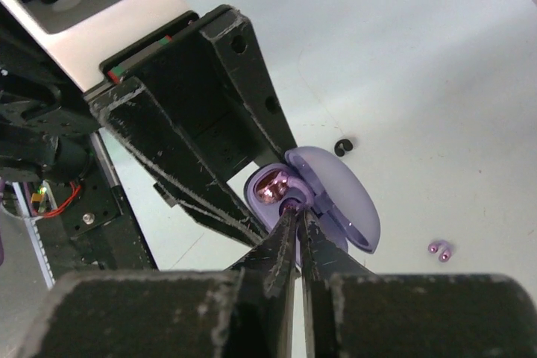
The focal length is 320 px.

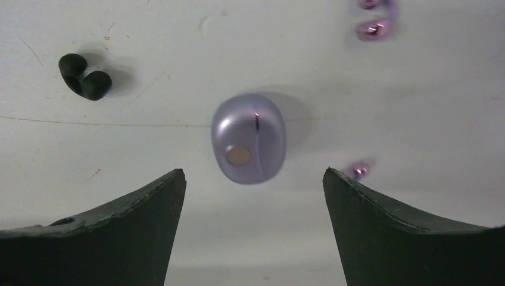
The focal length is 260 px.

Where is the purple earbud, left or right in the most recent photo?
Right
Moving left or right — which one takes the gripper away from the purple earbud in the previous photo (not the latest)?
Left
